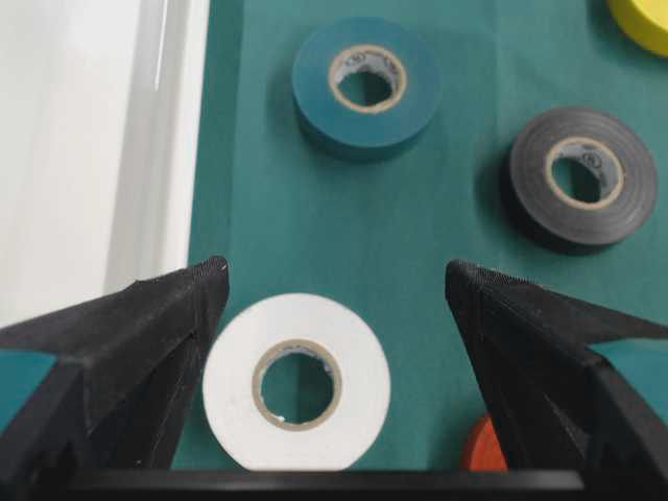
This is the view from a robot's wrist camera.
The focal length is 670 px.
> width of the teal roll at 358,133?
7 centimeters
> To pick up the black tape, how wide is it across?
7 centimeters
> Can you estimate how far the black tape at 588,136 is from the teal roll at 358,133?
11 centimeters
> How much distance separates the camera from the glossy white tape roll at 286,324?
28 centimeters
